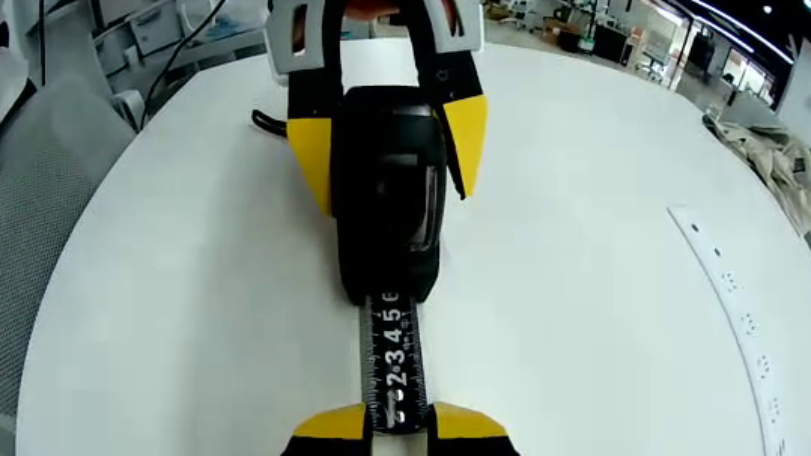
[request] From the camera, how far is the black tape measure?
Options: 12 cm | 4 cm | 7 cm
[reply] 12 cm
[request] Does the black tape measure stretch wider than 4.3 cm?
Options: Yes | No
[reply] No
